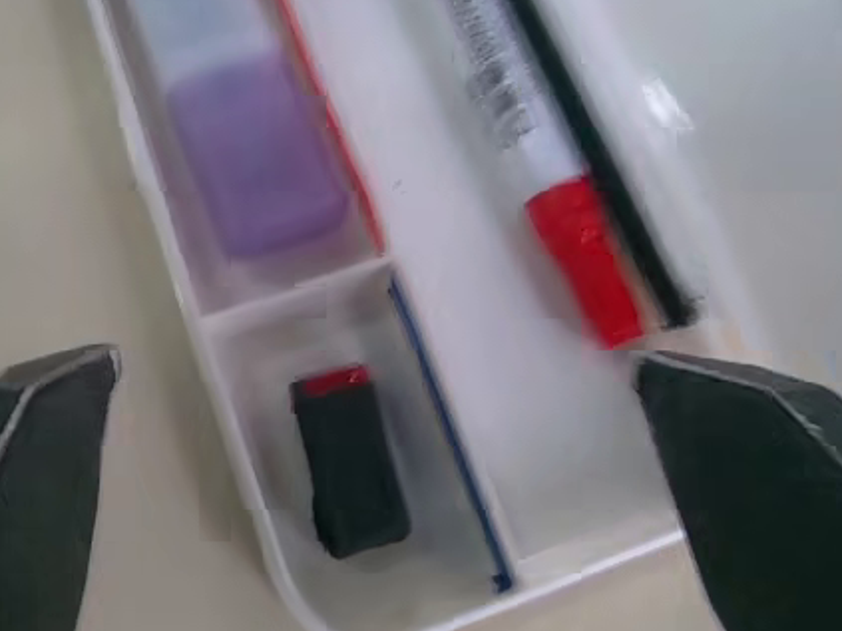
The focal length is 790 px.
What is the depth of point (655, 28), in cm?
15.1
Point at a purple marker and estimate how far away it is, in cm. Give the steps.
Location: (243, 118)
Opposite edges: (146, 43), (257, 0)
Size in pixels = √((257 − 146)² + (43 − 0)²) = 119 px
Actual size ≈ 2.5 cm
Distance = focal length × actual size / size in pixels = 790 × 2.5 / 119 = 16.6 cm
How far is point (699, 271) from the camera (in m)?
0.145
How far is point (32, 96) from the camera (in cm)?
16.5
